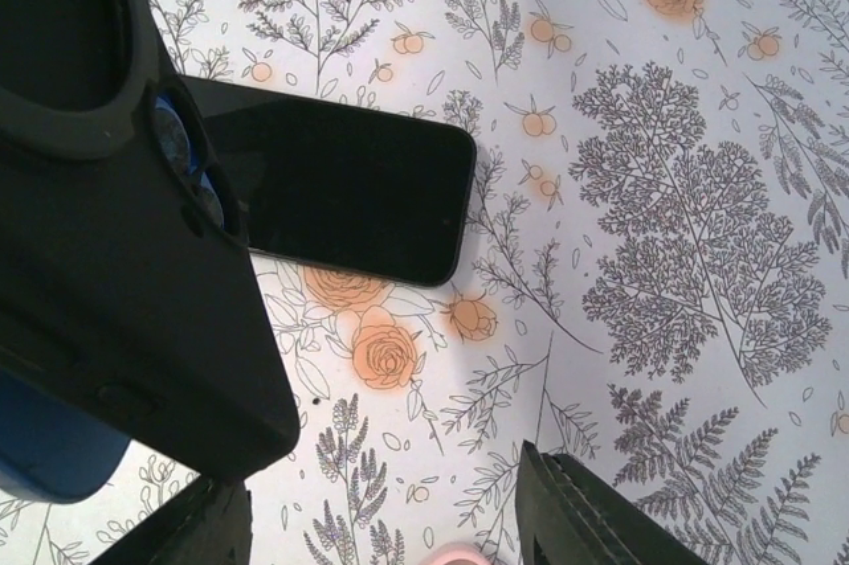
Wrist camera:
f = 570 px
toward the blue phone seen at (31, 442), the camera-relative depth direction for the black phone seen at (350, 176): closer
toward the black case seen at (19, 226), the camera-relative depth direction for the black phone seen at (350, 176): closer
The gripper lines up with the blue phone seen at (31, 442) by moving to the left.
For the black phone seen at (350, 176) to line up with the gripper, a person would need to move it in this view to the right.
